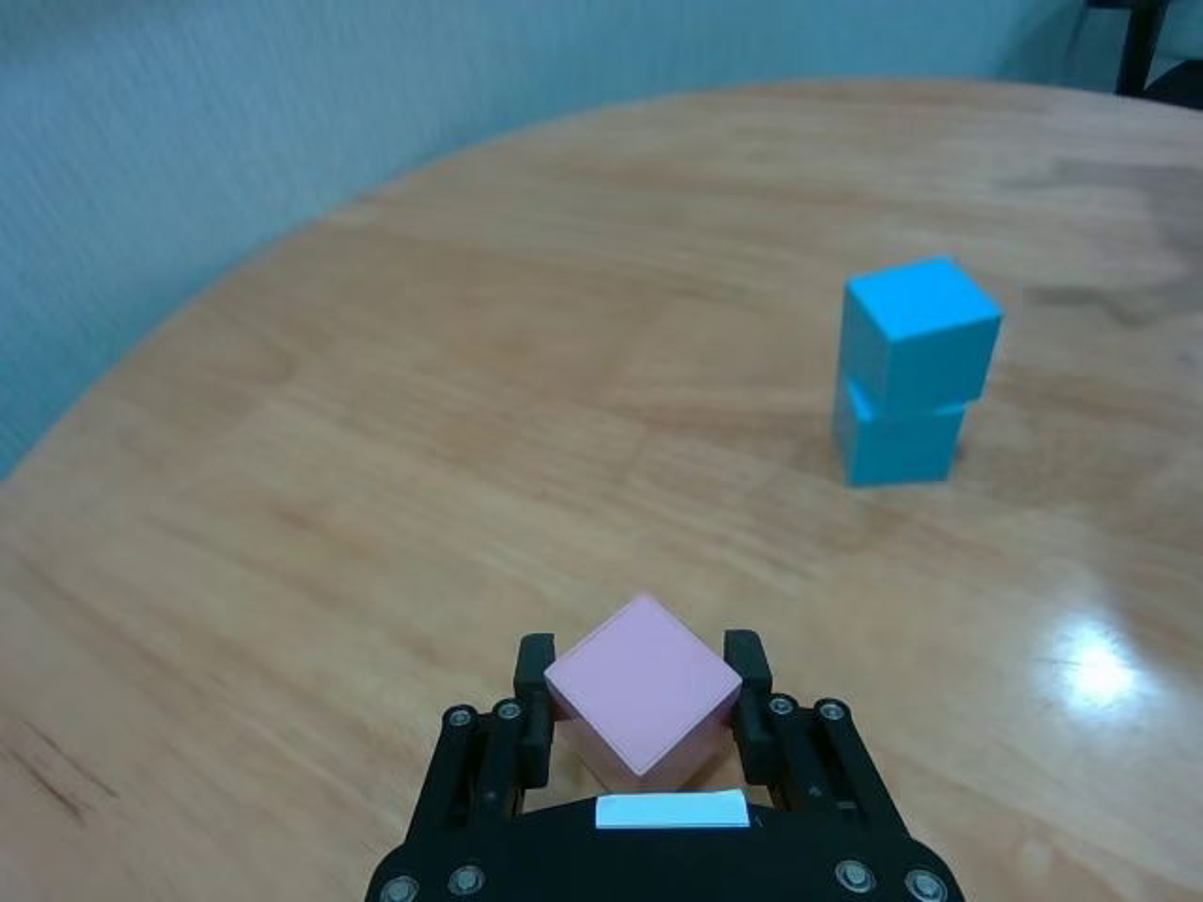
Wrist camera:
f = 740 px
Q: From this photo, how wide is the pale pink cube near (643, 690)?
A: 36 millimetres
